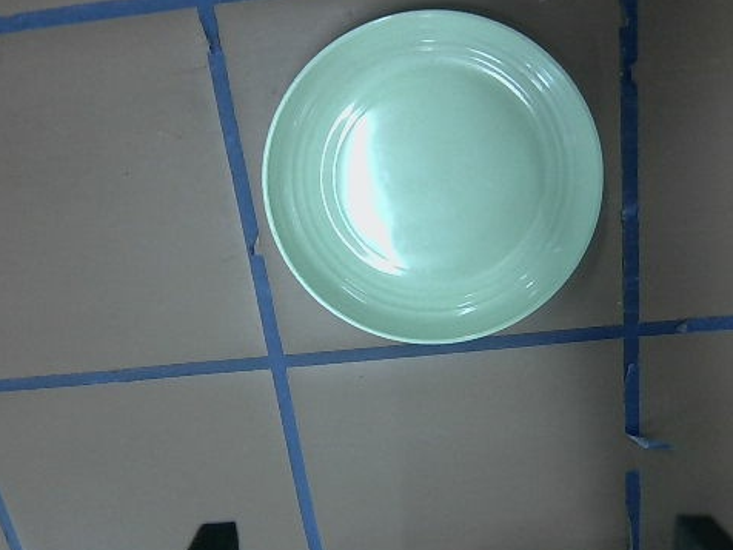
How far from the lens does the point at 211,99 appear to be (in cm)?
43.4

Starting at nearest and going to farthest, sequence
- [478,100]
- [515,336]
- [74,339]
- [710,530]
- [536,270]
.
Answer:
[710,530] < [478,100] < [536,270] < [515,336] < [74,339]

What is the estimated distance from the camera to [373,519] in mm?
537

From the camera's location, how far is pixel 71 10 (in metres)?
0.422

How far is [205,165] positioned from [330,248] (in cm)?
9.3

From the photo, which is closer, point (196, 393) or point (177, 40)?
point (177, 40)

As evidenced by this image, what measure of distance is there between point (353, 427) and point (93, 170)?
0.802ft

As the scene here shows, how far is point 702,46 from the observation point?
395 mm

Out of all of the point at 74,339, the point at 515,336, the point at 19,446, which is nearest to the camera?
the point at 515,336

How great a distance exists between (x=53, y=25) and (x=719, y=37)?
384 mm

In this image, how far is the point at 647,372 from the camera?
471 mm

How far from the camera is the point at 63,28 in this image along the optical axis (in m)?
0.426

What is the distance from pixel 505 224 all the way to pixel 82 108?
0.269 meters

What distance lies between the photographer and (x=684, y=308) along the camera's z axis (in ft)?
1.485

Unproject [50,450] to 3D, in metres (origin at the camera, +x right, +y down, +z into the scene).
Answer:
(-0.235, 0.131, 0.541)

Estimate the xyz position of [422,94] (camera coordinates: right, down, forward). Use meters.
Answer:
(0.033, -0.105, 0.415)

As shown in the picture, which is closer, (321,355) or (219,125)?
(219,125)

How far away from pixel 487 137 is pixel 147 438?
12.82 inches

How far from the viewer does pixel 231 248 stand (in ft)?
1.535

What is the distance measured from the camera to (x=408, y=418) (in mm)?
502

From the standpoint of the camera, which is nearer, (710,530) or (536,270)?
(710,530)

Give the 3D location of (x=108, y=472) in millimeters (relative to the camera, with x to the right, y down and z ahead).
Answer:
(-193, 148, 543)

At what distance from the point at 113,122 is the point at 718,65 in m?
0.360
